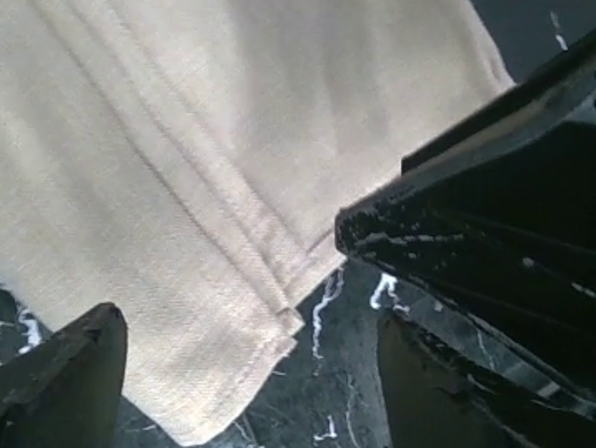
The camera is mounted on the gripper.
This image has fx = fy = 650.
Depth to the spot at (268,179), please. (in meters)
0.225 m.
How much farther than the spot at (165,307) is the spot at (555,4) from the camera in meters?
0.068 m.
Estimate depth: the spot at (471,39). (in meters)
0.223 m.
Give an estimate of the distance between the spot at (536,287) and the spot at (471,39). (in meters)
0.108 m.
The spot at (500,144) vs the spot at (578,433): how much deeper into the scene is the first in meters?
0.050 m.
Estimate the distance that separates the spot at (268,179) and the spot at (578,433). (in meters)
0.155 m.
